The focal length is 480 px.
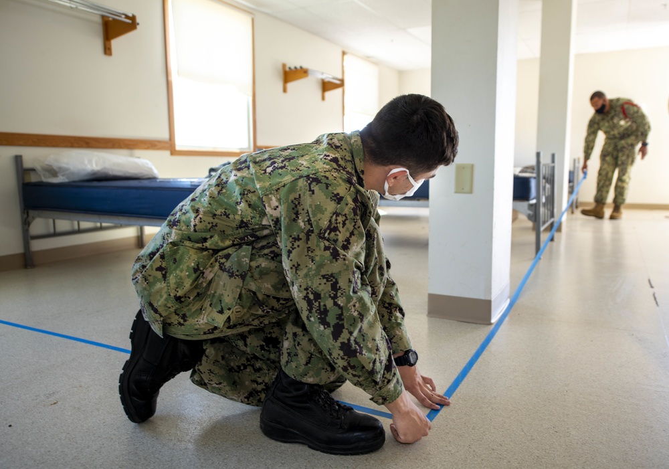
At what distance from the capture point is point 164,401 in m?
1.33

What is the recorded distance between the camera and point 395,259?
3.41m

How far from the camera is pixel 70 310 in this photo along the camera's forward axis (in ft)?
7.14

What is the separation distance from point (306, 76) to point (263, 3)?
92 cm

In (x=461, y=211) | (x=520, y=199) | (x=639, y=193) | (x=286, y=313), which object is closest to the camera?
(x=286, y=313)

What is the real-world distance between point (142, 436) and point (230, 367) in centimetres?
26

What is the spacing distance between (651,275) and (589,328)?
123 cm

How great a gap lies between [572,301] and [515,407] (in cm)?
121

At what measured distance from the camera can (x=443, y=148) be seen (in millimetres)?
979

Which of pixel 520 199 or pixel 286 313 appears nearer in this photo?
pixel 286 313

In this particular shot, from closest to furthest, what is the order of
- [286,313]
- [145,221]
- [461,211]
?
1. [286,313]
2. [461,211]
3. [145,221]

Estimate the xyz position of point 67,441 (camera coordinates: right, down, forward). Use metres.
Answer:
(-0.63, 0.49, 1.13)

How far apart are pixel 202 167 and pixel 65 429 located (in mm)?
3445

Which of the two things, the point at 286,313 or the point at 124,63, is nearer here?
the point at 286,313

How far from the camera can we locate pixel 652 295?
237cm

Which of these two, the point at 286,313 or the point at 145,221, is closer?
the point at 286,313

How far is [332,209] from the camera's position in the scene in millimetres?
913

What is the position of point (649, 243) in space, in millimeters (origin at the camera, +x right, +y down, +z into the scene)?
(2580, 77, 3898)

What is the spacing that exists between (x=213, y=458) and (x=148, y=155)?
3.25m

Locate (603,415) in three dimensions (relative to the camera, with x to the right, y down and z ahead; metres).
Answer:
(0.70, 0.47, 1.23)

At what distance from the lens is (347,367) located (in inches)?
36.9

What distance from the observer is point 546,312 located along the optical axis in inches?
83.6

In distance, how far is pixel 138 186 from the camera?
8.77ft
